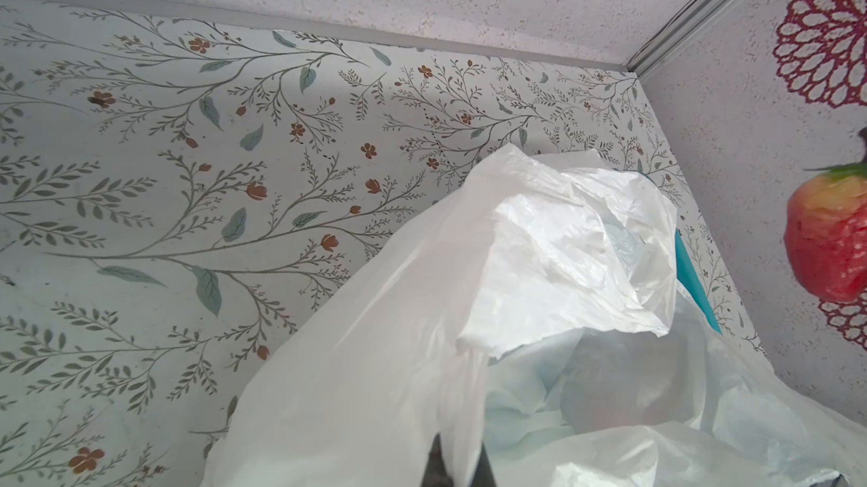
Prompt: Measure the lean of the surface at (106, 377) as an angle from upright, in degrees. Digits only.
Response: 90

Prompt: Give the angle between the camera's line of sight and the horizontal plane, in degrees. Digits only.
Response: 59

